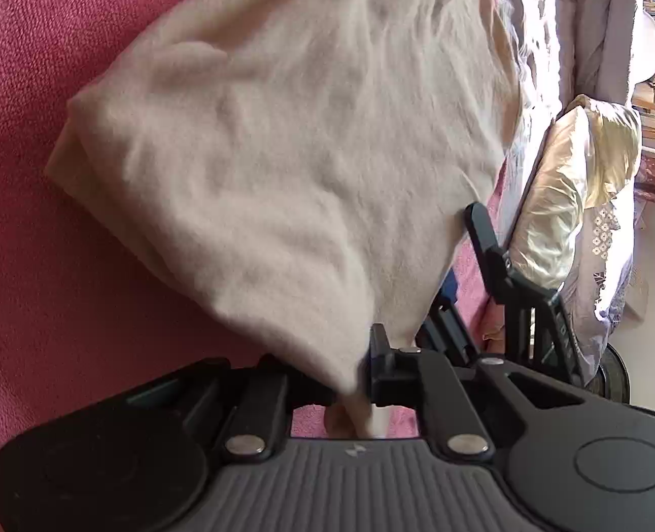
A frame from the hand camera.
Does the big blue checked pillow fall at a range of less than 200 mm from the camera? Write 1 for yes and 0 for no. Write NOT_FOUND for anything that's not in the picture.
NOT_FOUND
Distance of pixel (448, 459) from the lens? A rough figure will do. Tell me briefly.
59 mm or so.
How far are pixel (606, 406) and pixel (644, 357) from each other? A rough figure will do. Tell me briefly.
Approximately 2172 mm.
